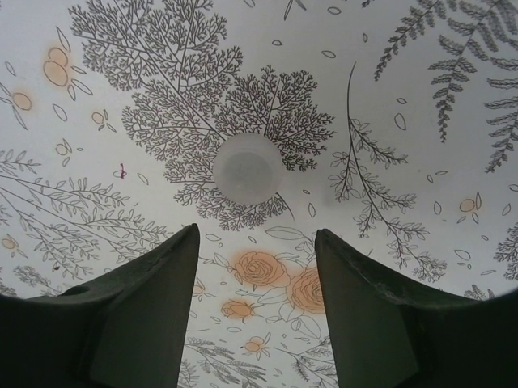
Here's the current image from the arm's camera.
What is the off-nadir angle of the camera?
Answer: approximately 30 deg
